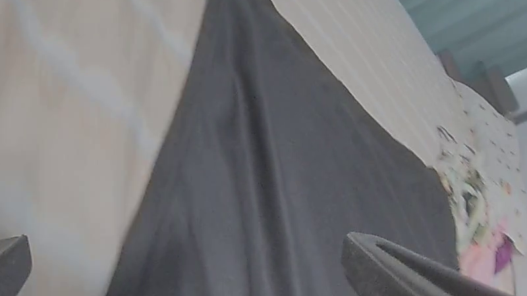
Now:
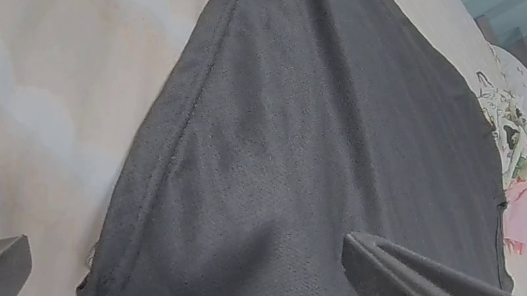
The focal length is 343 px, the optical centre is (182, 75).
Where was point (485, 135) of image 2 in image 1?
[441, 207]
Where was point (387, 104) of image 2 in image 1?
[330, 242]
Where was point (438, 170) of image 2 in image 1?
hidden
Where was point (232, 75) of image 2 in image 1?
out of view
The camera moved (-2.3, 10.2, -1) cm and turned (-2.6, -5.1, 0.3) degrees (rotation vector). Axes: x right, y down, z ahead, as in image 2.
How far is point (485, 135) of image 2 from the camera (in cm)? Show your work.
Match in image 1: (441, 207)
Lens distortion: too large to triangulate
Estimated depth ≈ 44.5 cm
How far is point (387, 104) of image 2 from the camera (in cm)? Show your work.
Match in image 1: (330, 242)
Lens distortion: too large to triangulate
Estimated depth ≈ 25.6 cm
